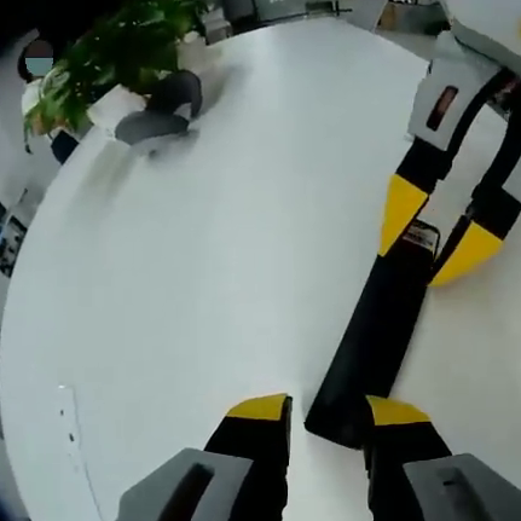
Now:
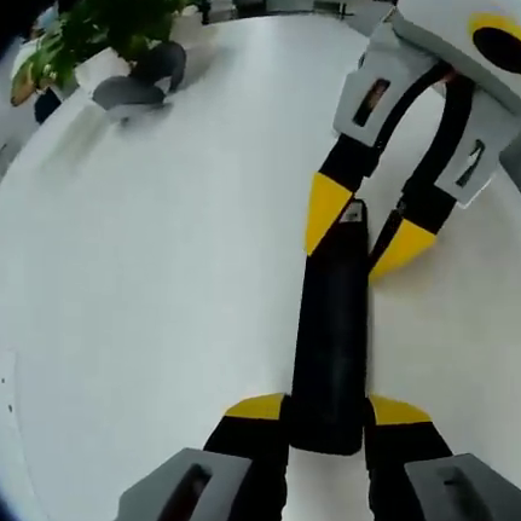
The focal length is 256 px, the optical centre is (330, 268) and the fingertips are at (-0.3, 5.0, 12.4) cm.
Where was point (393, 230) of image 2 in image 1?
[459, 236]
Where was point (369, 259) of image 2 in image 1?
[434, 264]
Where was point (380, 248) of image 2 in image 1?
[446, 253]
